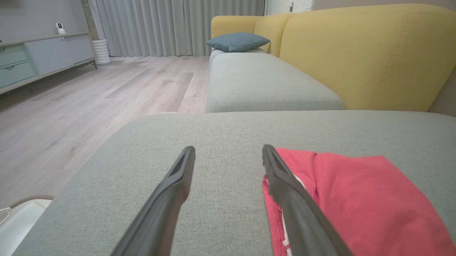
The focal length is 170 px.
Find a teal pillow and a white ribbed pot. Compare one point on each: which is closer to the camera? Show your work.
Teal pillow: at (236, 41), depth ≈ 162.4 cm
White ribbed pot: at (101, 51), depth ≈ 272.9 cm
Depths: 162.4 < 272.9
Closer: teal pillow
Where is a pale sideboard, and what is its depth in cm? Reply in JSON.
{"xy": [35, 57], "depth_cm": 160.9}
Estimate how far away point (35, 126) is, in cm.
115.2
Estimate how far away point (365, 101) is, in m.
0.662
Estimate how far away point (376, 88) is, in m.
0.622
